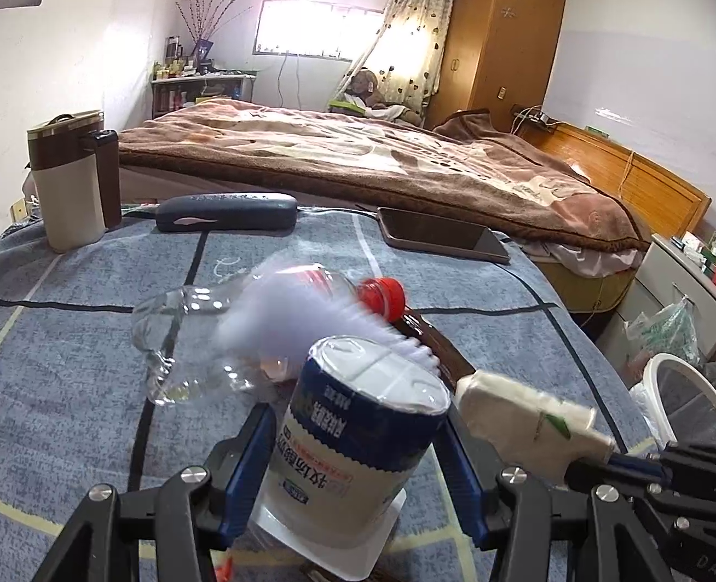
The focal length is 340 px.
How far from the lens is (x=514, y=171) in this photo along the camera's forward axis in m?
1.314

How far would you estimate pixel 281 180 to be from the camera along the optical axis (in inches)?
24.36

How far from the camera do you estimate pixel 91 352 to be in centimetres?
16.4

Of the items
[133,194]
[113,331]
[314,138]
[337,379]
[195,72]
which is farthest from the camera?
[195,72]

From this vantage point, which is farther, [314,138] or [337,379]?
[314,138]

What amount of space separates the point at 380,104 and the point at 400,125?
0.631m

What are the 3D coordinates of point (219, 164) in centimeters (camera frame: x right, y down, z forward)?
(-26.3, -24.8, 58.0)

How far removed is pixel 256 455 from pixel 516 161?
5.685ft

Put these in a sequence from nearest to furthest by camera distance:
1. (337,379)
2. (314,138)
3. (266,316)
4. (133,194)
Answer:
(337,379) → (266,316) → (133,194) → (314,138)

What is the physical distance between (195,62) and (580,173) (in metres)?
2.690

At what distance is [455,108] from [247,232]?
7.438ft

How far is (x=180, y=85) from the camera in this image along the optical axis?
1.886 metres

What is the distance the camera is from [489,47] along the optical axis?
162.4 cm

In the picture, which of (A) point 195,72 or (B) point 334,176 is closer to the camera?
(B) point 334,176

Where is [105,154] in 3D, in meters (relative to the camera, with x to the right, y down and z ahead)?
(-0.218, -0.126, 0.217)

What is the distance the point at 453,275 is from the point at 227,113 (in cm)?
145.7

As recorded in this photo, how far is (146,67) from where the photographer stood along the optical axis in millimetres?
1594

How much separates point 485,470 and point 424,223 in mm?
346

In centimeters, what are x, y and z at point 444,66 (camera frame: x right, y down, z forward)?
(68.3, -179.5, 218.4)

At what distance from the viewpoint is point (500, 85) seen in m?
1.782

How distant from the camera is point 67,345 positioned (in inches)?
6.37

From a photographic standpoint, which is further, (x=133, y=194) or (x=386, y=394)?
(x=133, y=194)

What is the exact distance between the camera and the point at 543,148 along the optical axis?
1.740 m
